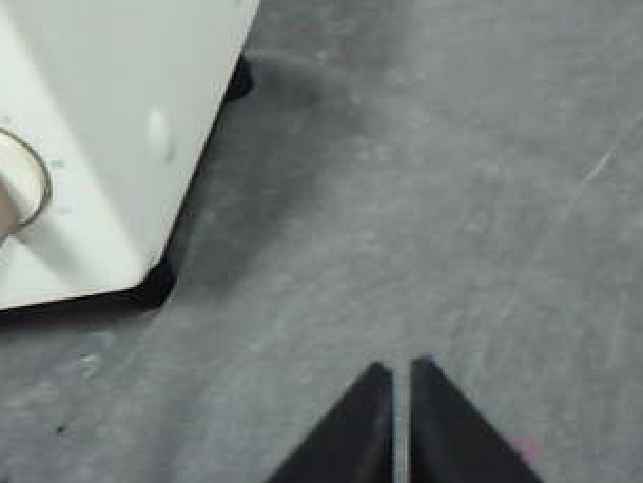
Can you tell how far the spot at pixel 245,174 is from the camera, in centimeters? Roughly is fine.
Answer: Approximately 40 cm.
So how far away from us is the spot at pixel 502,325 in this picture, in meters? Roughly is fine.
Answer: That's 0.29 m.
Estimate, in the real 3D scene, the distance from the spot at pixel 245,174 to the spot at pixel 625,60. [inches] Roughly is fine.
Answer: Looks like 7 in.
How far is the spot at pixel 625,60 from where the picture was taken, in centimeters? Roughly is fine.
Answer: Close to 38 cm.
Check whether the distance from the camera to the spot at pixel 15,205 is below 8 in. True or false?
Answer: false
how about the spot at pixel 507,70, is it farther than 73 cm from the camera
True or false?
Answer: false
